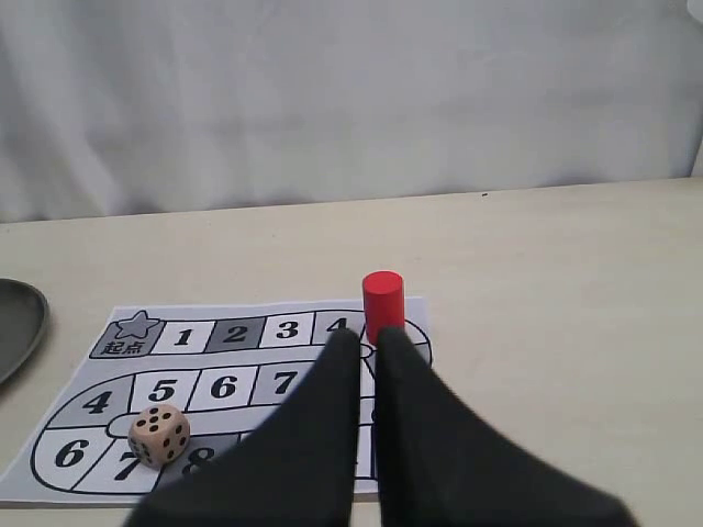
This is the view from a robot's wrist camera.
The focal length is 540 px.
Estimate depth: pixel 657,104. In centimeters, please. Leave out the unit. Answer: 66.4
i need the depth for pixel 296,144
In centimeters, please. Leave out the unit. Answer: 69.8
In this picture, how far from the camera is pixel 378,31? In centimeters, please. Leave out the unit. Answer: 62.7
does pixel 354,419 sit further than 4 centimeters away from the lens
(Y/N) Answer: Y.
